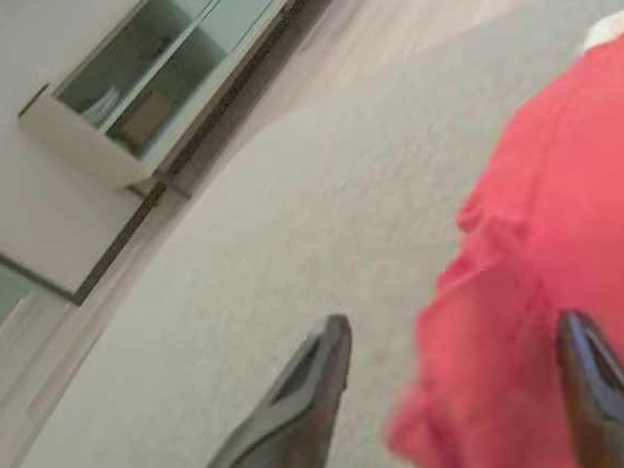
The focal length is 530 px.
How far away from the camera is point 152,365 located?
346 millimetres

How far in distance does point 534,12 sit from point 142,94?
1.967 metres

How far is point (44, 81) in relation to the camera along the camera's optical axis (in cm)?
212.9

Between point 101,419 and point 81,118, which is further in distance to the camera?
point 81,118

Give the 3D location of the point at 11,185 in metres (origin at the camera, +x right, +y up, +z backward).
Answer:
(-0.968, 0.149, -2.055)

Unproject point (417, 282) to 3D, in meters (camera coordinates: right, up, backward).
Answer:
(0.038, -0.017, -0.191)

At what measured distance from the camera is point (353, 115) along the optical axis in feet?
1.209

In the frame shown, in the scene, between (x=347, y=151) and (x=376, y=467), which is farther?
(x=347, y=151)

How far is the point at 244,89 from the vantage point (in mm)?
2470

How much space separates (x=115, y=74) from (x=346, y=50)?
0.795 metres

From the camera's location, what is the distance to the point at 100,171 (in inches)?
83.40

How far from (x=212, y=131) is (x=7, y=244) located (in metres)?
0.824

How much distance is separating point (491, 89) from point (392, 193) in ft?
0.226

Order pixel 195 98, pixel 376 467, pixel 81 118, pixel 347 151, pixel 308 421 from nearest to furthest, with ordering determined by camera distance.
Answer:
1. pixel 308 421
2. pixel 376 467
3. pixel 347 151
4. pixel 81 118
5. pixel 195 98

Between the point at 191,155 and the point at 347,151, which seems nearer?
the point at 347,151

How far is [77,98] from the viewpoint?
1999 millimetres

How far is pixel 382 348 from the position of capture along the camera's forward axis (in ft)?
0.605

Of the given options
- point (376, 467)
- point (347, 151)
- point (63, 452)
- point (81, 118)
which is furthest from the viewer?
point (81, 118)

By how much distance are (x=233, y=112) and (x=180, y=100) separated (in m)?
0.242

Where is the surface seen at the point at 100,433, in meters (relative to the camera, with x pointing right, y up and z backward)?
(-0.124, -0.120, -0.346)

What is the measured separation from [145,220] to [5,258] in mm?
449

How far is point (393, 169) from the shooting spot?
265 mm

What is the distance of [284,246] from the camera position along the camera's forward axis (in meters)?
0.303
